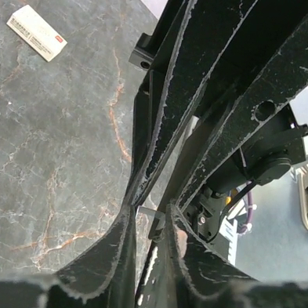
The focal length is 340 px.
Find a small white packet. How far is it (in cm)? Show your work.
Pixel: (37, 31)
Edge pixels: (26, 43), (46, 23)
Size in pixels = √((46 − 26)² + (43 − 23)²) = 28 px
Real size ≈ 3.1 cm
Depth = focal length × real size ÷ size in pixels = 340 × 3.1 ÷ 28 = 37.6 cm
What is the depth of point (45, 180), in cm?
29.8
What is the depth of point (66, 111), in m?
0.352
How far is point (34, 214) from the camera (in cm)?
27.6
